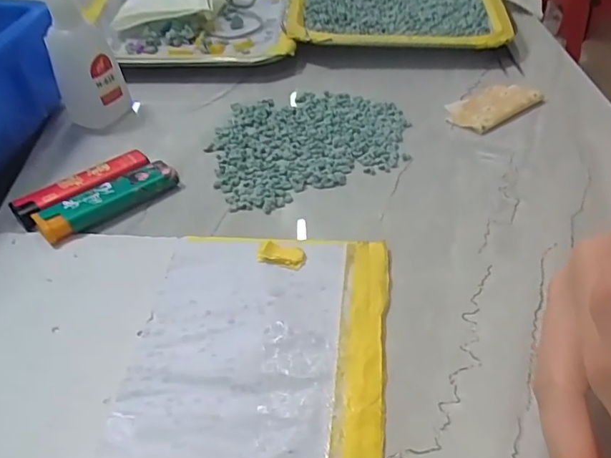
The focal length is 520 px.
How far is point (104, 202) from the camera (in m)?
0.291
